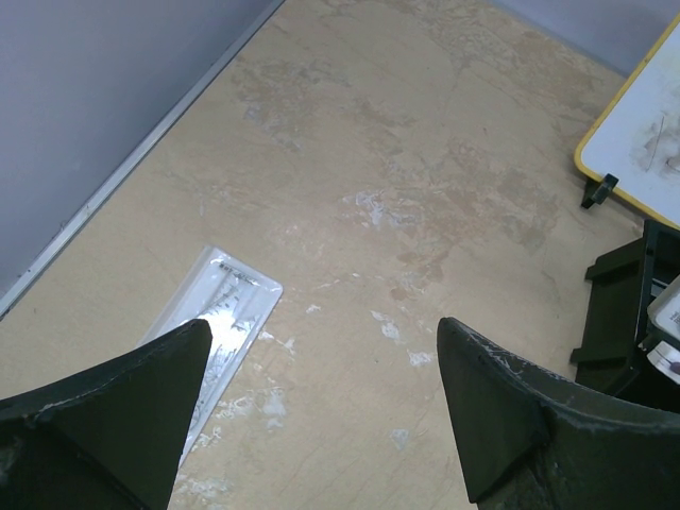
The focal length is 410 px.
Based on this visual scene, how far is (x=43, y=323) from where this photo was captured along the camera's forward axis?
13.43 inches

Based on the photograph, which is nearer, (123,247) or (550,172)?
(123,247)

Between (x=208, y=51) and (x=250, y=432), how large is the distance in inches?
16.05

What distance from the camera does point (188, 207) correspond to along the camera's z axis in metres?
0.390

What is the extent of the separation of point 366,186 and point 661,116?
0.305 metres

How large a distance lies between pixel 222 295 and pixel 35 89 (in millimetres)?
211

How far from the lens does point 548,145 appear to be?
473 mm

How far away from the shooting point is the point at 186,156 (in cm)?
40.7

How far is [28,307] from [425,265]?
0.352 m

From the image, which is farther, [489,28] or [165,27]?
[489,28]

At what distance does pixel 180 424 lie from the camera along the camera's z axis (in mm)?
119

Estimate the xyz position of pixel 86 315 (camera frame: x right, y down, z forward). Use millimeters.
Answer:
(-220, 48, 348)

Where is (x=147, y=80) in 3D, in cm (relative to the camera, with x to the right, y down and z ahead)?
(-19.7, -17.7, 40.6)

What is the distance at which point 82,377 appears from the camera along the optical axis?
8.9 centimetres

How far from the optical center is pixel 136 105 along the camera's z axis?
411 millimetres

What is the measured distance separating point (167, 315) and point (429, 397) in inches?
9.48

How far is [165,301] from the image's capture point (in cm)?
36.0

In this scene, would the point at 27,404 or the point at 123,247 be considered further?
the point at 123,247

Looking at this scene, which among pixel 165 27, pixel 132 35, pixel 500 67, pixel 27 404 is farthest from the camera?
pixel 500 67

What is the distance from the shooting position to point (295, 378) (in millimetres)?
355

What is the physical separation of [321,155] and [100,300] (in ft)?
0.807

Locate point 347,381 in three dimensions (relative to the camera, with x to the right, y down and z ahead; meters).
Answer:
(0.002, 0.108, 0.361)

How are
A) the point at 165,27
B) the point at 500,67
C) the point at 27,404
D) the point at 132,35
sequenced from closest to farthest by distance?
the point at 27,404, the point at 132,35, the point at 165,27, the point at 500,67
